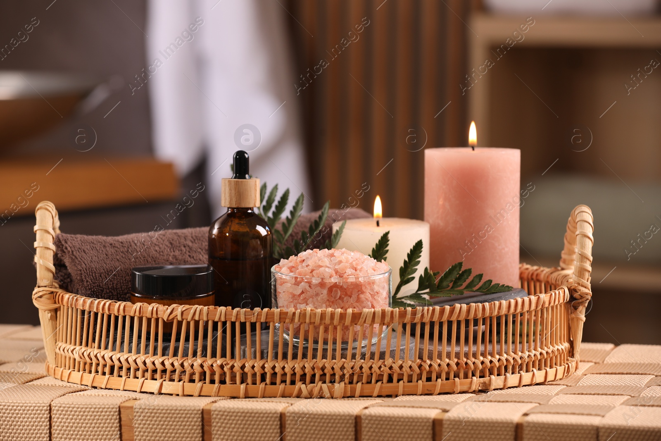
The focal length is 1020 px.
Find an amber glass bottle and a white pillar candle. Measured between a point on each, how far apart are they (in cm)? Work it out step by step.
Amber glass bottle: pixel (241, 243), depth ≈ 65.1 cm
White pillar candle: pixel (398, 241), depth ≈ 66.6 cm
Difference in the image plane ≈ 10.2 cm
Depth difference = 66.6 − 65.1 = 1.5 cm
Straight-line distance = √(difference in the image plane² + depth difference²) = √(10.2² + 1.5²) = 10.3 cm
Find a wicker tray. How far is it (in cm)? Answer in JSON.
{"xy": [322, 368], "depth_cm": 58.9}
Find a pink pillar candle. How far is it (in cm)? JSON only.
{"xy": [474, 210], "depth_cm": 68.3}
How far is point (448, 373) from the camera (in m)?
0.60
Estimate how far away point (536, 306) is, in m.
0.62
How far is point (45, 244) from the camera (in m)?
0.63
